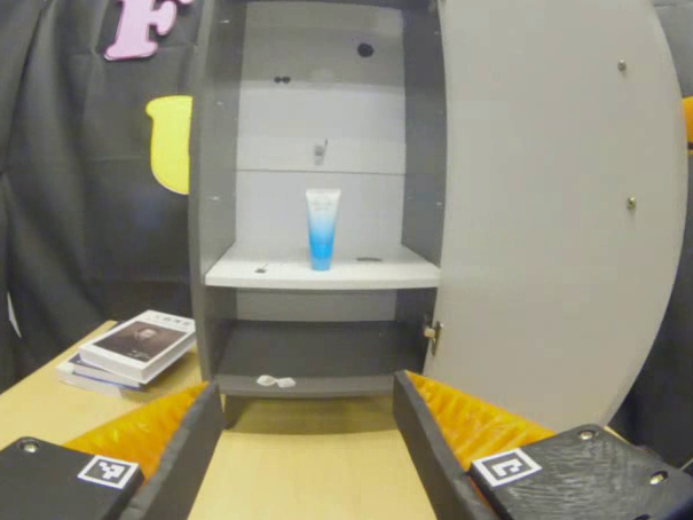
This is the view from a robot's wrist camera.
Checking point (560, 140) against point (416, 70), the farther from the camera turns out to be point (416, 70).
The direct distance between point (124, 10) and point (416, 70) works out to 43.8 inches.
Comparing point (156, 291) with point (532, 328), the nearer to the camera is point (532, 328).
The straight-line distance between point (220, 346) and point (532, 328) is 22.0 inches.
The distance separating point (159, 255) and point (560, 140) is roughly 44.6 inches.
